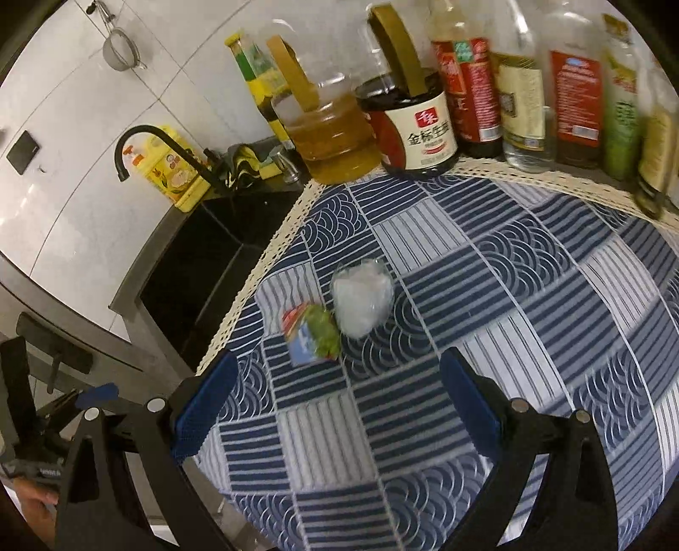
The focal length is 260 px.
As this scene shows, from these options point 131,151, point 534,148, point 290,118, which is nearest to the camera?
point 534,148

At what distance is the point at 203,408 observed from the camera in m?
0.077

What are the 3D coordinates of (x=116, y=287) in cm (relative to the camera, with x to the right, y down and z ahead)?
(-59.7, 1.7, 52.2)

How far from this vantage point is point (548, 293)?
0.504 feet

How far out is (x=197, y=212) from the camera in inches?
23.41

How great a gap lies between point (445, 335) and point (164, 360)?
0.386 metres

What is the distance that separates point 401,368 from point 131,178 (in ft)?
2.434

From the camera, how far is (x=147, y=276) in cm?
53.0

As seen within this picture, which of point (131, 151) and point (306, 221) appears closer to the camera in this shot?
point (306, 221)

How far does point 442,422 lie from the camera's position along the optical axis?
0.487 ft

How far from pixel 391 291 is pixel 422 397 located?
0.272 ft

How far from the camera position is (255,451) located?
191 millimetres

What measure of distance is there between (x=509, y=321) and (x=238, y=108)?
0.585 metres

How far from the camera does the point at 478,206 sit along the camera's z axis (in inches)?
8.80

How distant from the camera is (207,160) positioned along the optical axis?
1.793 ft

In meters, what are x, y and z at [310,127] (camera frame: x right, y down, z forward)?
(-0.031, -0.186, 0.275)

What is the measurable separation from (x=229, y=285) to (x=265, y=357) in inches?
18.59

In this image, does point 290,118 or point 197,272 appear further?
point 197,272

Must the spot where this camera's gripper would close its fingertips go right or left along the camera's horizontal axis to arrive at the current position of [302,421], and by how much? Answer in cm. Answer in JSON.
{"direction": "left", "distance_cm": 2.9}

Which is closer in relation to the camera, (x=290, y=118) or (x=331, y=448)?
(x=331, y=448)

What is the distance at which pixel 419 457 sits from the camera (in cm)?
14.2

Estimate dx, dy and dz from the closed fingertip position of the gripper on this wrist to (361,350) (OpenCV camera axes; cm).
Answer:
(1.9, 1.9, 7.6)

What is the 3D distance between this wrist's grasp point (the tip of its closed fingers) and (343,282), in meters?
0.076

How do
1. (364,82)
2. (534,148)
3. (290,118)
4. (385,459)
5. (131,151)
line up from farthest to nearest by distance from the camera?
(131,151), (290,118), (364,82), (534,148), (385,459)

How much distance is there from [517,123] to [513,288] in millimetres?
164

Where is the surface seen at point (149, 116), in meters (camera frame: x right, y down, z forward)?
(-0.513, -0.453, 0.464)

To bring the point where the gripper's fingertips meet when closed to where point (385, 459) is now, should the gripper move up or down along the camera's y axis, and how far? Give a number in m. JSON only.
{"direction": "down", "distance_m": 0.089}
